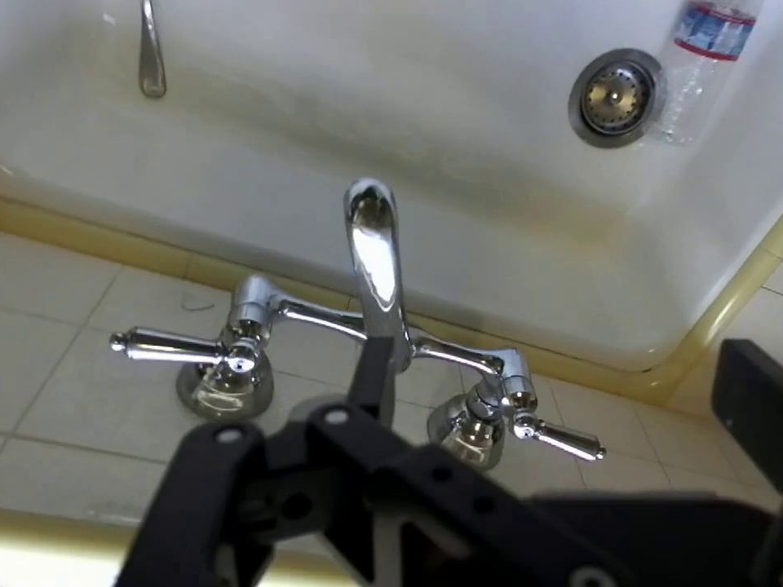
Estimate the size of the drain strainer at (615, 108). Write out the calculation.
Physical size ≈ 10.6 cm
Edges: (615, 50), (615, 147)
Apparent size = 147 - 50 = 97 px
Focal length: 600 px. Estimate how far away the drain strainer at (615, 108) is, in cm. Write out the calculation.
Depth = focal length × physical size / apparent size = 600 × 10.6 / 97 = 65.6 cm
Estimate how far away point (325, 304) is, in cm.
58.8
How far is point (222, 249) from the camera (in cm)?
56.4
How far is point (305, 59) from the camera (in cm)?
62.0
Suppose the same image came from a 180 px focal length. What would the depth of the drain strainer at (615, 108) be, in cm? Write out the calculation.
Depth = focal length × physical size / apparent size = 180 × 10.6 / 97 = 19.7 cm
